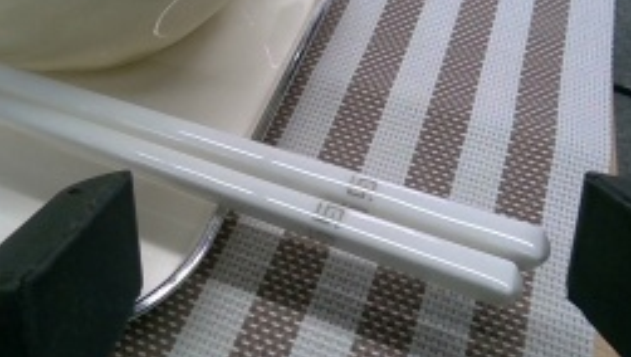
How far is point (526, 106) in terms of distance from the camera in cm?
15.0

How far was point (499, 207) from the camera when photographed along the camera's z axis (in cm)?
13.2

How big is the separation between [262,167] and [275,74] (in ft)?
0.17

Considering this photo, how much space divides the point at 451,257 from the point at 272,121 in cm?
6.4

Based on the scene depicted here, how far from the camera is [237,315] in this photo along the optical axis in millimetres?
114

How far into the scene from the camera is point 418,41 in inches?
6.47

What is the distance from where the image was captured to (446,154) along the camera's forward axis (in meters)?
0.14

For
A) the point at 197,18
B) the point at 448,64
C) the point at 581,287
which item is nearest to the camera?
the point at 581,287

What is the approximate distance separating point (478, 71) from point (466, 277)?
0.262 ft

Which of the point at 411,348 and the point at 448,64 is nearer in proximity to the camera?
the point at 411,348

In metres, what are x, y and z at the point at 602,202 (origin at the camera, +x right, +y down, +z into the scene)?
(0.044, 0.004, 0.084)

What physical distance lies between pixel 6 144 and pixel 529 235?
12.0 centimetres

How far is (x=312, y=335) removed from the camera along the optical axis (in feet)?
0.37

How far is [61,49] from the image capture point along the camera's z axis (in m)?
0.12

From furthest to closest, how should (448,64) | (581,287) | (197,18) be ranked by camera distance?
1. (448,64)
2. (197,18)
3. (581,287)

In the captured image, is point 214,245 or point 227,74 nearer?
point 214,245

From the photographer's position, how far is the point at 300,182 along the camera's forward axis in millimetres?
105

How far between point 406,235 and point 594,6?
125 mm

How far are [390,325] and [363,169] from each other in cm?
4.0

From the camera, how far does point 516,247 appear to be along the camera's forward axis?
0.315ft

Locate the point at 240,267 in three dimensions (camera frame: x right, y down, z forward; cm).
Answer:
(-1.7, 2.0, 12.0)

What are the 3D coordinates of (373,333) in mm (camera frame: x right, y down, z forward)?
(12, 32, 114)

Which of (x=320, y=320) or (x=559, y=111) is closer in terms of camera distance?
(x=320, y=320)
